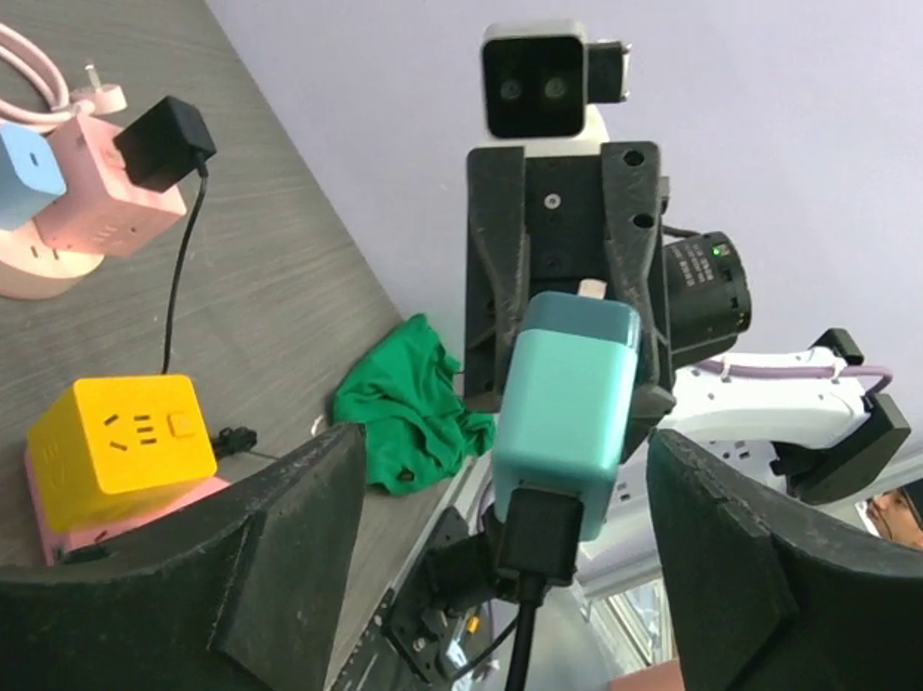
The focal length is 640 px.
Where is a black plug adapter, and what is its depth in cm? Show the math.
Location: (166, 147)
Endpoints: (127, 169), (202, 119)
Apparent size = sqrt((202 - 127)**2 + (169 - 119)**2) = 90 px
True size ~ 5.5 cm
Distance from the camera = focal length * true size / apparent size = 640 * 5.5 / 90 = 39.1 cm
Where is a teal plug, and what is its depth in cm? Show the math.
Location: (573, 362)
Endpoints: (503, 402), (625, 426)
Apparent size = sqrt((625 - 503)**2 + (426 - 402)**2) = 124 px
True size ~ 2.5 cm
Distance from the camera = focal length * true size / apparent size = 640 * 2.5 / 124 = 12.9 cm
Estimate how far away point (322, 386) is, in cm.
61.9
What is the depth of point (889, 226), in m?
0.738
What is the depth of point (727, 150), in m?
0.741
